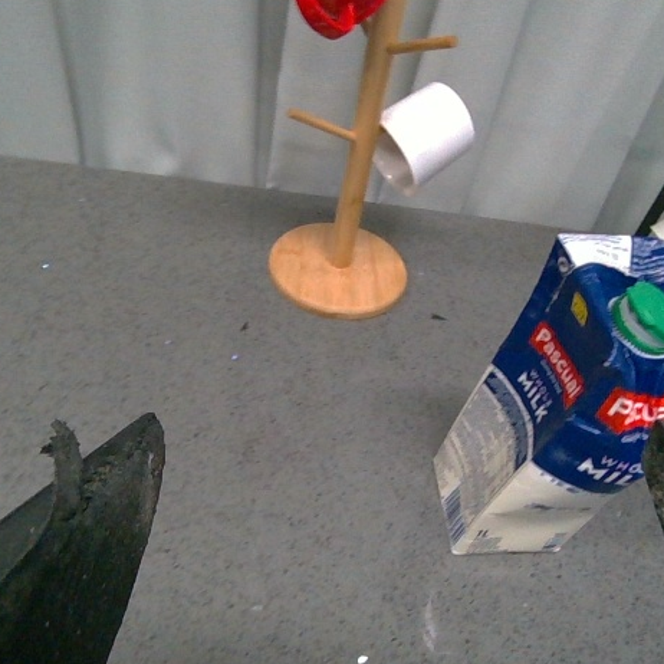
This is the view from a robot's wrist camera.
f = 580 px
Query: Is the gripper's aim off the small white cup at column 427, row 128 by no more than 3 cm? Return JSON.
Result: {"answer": false}
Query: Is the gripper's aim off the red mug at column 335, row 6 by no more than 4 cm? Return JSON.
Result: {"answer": false}
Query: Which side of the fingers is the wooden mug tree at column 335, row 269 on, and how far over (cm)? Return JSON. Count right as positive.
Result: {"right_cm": -1.8}
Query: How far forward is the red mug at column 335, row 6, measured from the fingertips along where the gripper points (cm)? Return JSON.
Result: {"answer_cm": 30.9}
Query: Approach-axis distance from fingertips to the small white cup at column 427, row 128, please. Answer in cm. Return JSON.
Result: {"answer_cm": 38.1}
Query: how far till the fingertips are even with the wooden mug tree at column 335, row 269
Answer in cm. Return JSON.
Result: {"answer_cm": 40.3}
